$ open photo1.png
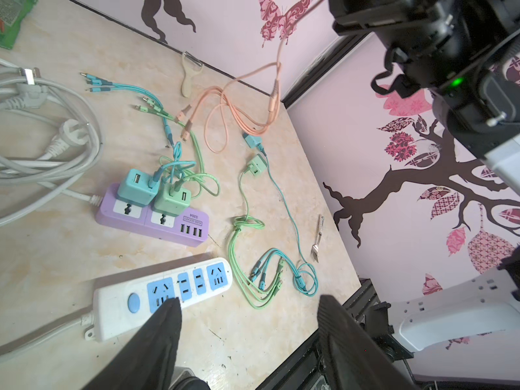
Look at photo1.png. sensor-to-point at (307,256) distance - 59.2 centimeters
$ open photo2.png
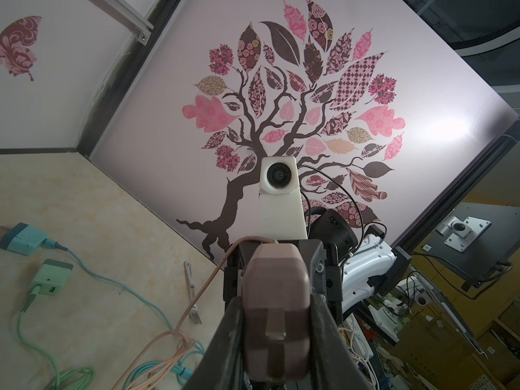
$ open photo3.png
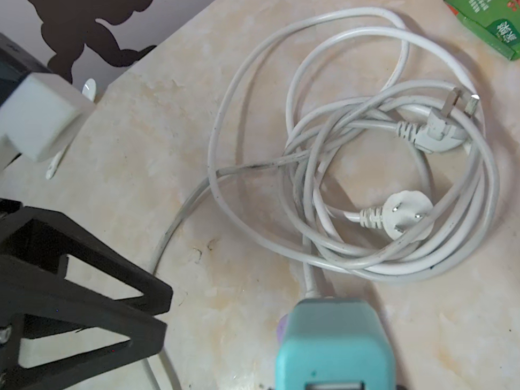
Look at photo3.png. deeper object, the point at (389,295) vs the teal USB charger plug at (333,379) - the point at (389,295)
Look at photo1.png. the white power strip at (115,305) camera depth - 24.4 centimeters
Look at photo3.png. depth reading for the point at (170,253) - 35.5 centimeters
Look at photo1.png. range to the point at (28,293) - 21.9 centimeters
